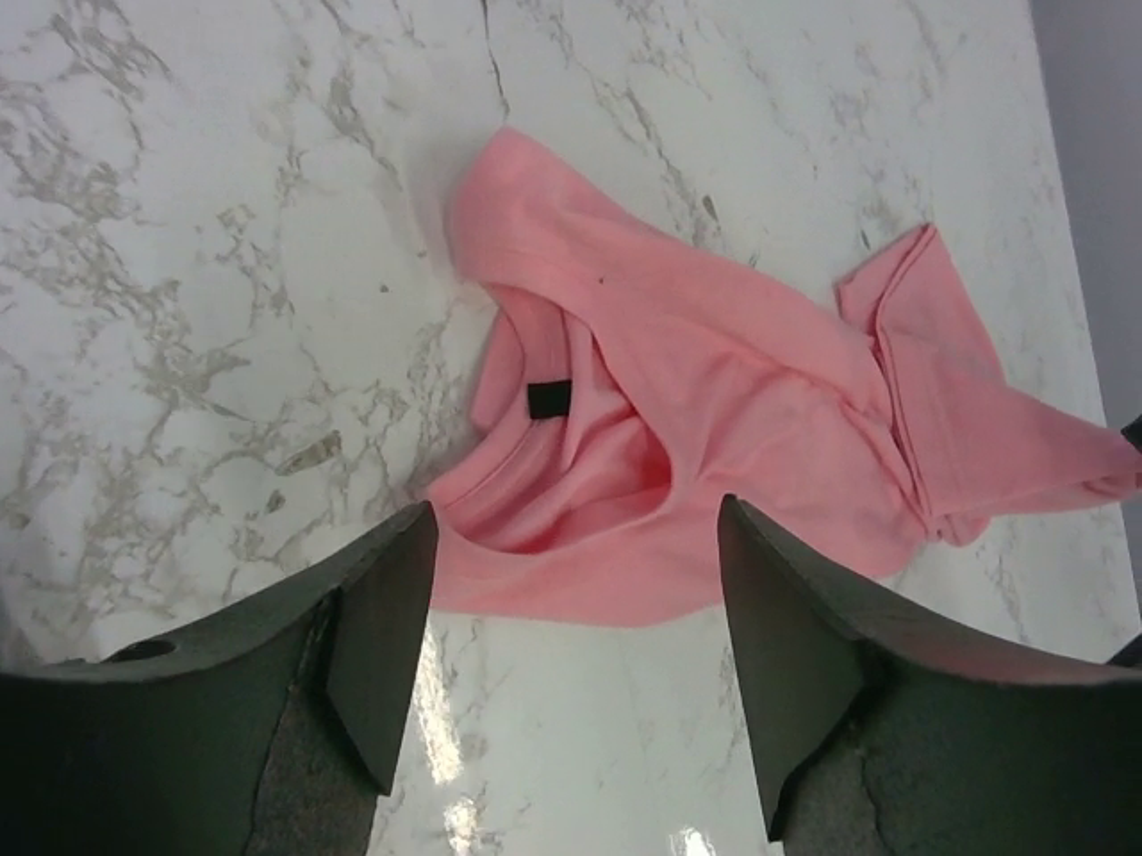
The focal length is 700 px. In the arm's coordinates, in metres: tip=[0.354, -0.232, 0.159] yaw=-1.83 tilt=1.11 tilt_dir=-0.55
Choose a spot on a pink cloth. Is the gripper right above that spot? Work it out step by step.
Pink cloth: pixel (869, 427)
Spot straight below the gripper: (389, 528)
Error right in the picture ~ 0.266 m
Error up in the picture ~ 0.059 m
Picture right, in the arm's axes = (cos(yaw), sin(yaw)) = (cos(-1.83), sin(-1.83)) = (-0.256, -0.967)
Picture up, in the arm's axes = (-sin(yaw), cos(yaw)) = (0.967, -0.256)
Move = error right * picture right + error up * picture up = 0.266 * (-0.256, -0.967) + 0.059 * (0.967, -0.256) = (-0.011, -0.272) m
Target = tip + move = (0.354, -0.232) + (-0.011, -0.272) = (0.343, -0.504) m
Length of the move = sqrt((-0.011)**2 + (-0.272)**2) = 0.272 m
Lined up (within 0.02 m)? 0.272 >= 0.02, so no
